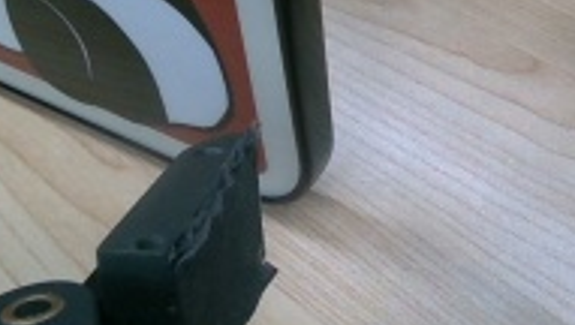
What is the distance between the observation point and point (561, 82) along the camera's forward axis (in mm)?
177

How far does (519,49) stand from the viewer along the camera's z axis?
0.185 metres

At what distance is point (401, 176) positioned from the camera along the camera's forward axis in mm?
181

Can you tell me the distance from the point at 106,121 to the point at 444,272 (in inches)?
4.29

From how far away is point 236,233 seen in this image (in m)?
0.088

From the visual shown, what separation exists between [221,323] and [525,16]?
0.486 ft

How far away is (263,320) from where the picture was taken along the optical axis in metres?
0.177

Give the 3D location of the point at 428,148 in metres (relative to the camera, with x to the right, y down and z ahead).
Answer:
(0.040, -0.004, 0.182)

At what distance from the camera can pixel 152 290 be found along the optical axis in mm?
69

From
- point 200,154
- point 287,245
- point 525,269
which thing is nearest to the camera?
point 200,154

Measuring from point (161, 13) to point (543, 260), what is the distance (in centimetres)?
10.9

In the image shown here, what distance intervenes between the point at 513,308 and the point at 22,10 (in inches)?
5.98

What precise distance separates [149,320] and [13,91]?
0.601ft

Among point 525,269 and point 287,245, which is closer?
point 525,269

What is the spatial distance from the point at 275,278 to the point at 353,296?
0.88 inches

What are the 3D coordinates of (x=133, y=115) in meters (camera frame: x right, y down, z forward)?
(-0.042, -0.013, 0.194)

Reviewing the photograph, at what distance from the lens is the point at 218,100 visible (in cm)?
16.2

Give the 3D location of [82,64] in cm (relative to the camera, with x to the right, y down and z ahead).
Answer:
(-5.5, -2.7, 19.0)

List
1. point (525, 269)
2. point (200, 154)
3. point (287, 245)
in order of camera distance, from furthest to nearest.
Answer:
point (287, 245) → point (525, 269) → point (200, 154)

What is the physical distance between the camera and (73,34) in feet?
0.597

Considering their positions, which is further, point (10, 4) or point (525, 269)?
point (10, 4)

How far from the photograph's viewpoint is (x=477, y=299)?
0.532 feet

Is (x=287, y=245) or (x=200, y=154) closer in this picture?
(x=200, y=154)
